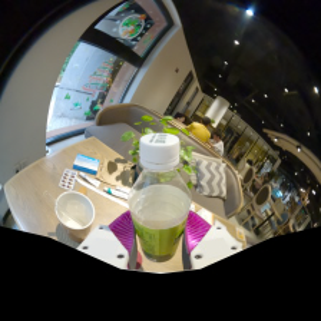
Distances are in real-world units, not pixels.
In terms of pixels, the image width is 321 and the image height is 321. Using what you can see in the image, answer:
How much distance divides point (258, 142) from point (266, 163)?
3.750 feet

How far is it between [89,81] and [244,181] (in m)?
3.475

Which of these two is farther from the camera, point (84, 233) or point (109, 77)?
point (109, 77)

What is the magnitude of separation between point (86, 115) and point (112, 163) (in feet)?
3.542

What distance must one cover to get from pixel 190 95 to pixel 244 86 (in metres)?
2.303

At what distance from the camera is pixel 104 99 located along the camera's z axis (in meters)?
1.277

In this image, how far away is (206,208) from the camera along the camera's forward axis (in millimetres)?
1030

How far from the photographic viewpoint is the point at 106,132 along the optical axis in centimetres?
112.0

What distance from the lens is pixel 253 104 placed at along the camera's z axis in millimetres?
3254

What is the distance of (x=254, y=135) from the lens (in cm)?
465.8

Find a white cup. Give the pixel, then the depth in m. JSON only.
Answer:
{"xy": [75, 212], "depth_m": 0.222}

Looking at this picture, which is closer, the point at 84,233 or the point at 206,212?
the point at 84,233

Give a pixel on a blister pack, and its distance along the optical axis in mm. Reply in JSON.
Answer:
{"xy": [72, 182], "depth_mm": 352}

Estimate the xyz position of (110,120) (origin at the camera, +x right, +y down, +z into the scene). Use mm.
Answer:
(-575, -443, 1306)

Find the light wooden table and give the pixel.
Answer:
(43, 180)

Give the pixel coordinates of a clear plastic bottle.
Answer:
(161,208)

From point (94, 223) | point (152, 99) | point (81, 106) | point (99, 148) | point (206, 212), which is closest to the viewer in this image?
point (94, 223)

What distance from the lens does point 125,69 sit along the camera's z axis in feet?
3.931

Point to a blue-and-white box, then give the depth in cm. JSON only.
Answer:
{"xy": [89, 163], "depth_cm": 43.6}

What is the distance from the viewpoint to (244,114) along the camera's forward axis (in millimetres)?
4343

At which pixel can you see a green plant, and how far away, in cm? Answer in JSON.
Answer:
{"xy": [129, 137], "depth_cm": 44.6}

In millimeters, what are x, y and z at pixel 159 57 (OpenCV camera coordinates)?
(-22, -1507, 1385)

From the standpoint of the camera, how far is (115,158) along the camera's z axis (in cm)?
60.0
